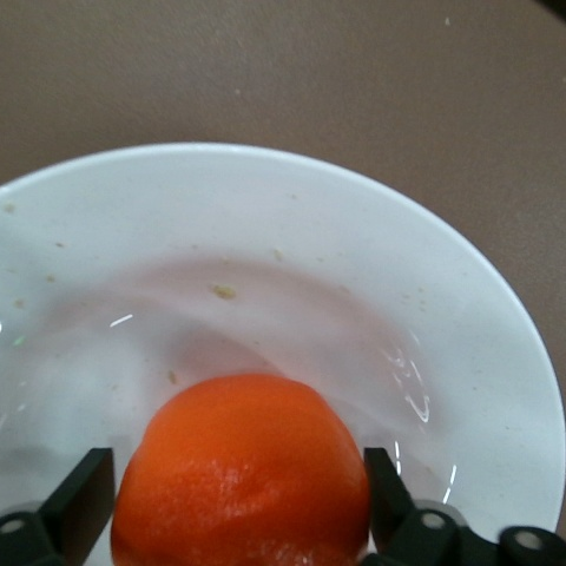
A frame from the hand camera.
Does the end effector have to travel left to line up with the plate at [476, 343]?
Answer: No
